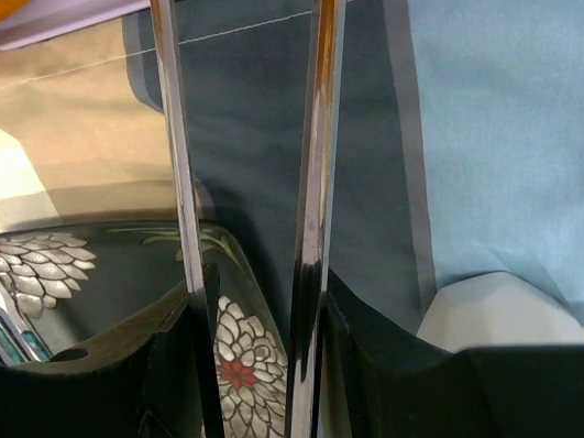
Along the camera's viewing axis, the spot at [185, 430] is 8.9 cm out.
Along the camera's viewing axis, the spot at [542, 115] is 16.6 cm out.
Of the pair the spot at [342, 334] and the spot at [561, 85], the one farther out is the spot at [561, 85].
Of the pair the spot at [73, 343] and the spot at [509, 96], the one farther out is the spot at [73, 343].
